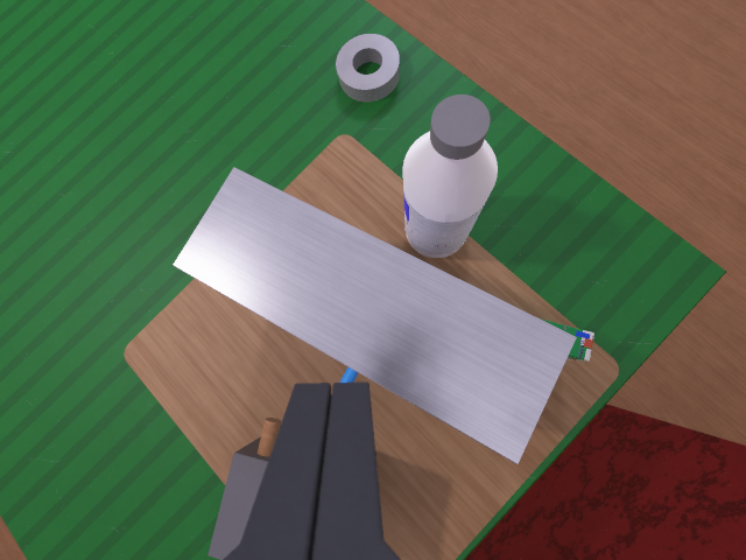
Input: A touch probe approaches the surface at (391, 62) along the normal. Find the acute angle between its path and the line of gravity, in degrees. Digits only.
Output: 0
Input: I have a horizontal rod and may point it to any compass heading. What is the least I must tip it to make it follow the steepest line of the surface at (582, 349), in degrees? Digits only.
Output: 0
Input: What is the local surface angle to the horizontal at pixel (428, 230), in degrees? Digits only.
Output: 90
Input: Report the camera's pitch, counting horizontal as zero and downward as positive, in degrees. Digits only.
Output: 78
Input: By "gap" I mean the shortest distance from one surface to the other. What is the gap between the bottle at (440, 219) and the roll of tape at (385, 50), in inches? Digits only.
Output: 5.0
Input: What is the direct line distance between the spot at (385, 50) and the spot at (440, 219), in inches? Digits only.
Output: 9.5
